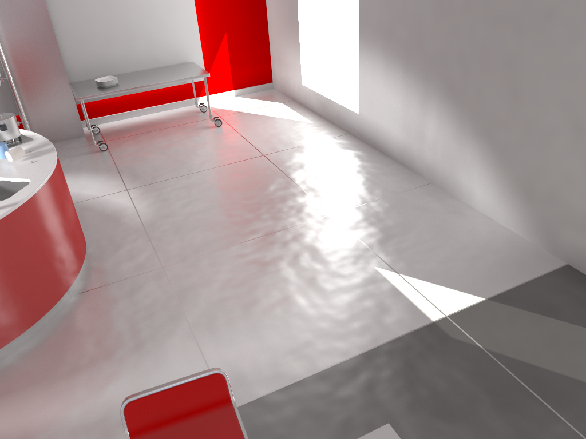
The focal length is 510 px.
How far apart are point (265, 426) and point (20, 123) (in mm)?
5494

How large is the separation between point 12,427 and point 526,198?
12.1 ft

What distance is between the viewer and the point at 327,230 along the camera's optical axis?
4.24 metres

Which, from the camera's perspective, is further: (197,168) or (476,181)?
(197,168)

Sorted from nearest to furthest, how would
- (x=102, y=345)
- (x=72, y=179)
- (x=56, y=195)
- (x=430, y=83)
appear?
(x=102, y=345)
(x=56, y=195)
(x=430, y=83)
(x=72, y=179)

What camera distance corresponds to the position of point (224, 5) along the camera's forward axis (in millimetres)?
6860

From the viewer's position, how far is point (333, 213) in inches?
176

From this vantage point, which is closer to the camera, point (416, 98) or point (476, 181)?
point (476, 181)

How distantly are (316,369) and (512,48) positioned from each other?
2.59 meters

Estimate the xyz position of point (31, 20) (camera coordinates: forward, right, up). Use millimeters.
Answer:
(5653, -2916, 2222)

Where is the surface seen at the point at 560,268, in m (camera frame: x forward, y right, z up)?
(3.63, 1.91, -0.35)

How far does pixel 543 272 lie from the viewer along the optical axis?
142 inches

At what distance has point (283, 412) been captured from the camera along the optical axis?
273 cm

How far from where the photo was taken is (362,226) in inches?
168

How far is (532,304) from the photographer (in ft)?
10.9

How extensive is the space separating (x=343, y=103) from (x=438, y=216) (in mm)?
2277

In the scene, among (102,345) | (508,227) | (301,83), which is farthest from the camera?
(301,83)

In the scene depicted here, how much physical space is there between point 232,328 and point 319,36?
4.57m

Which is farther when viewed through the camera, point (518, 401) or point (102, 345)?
point (102, 345)

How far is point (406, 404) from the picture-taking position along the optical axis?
273cm

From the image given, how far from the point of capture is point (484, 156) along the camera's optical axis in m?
4.11

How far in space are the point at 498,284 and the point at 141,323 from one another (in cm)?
246

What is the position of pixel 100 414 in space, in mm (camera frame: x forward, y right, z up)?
(2795, -1060, -1073)
